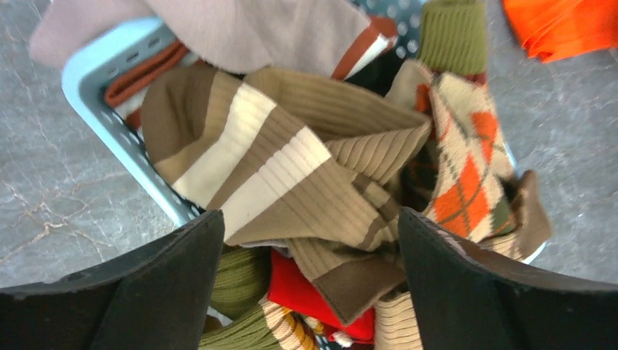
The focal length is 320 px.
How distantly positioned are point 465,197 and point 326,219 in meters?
0.078

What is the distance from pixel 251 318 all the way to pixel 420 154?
5.39 inches

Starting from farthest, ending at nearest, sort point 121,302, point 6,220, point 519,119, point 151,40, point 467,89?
point 519,119 > point 6,220 > point 467,89 > point 151,40 > point 121,302

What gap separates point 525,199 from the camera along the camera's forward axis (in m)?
0.227

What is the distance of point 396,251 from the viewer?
7.80 inches

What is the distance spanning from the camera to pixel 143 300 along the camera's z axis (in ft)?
0.258

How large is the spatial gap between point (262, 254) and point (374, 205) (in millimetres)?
75

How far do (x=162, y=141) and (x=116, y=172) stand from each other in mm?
96

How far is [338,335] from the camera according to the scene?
20.8cm

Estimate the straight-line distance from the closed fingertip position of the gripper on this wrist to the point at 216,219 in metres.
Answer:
0.042

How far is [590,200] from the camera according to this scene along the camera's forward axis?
37.7cm

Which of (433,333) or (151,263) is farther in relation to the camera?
(433,333)

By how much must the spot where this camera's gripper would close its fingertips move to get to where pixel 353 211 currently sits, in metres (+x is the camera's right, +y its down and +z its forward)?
(0.025, 0.002, 0.033)

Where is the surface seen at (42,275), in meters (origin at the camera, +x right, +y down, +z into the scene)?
(-0.206, 0.076, 0.237)

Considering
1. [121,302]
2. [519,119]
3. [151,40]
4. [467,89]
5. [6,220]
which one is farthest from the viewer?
[519,119]

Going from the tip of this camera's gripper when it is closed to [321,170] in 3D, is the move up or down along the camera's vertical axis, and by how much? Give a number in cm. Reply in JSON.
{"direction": "up", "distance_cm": 2.2}

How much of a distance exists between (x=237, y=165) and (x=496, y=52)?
29.4 centimetres

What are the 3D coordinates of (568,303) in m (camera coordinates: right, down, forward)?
(0.041, 0.020, 0.050)

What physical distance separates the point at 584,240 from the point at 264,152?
16.64 inches

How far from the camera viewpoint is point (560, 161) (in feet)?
1.174

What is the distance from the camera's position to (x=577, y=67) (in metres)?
0.349

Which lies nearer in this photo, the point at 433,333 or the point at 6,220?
the point at 433,333

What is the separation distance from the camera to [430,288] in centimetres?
10.7

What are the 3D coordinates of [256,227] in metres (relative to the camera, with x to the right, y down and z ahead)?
(-0.032, 0.029, 0.178)

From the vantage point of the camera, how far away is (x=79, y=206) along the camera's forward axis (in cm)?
23.8

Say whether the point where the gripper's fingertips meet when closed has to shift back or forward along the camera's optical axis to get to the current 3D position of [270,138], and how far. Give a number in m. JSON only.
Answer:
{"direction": "forward", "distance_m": 0.025}

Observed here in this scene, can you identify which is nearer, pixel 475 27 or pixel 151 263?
pixel 151 263
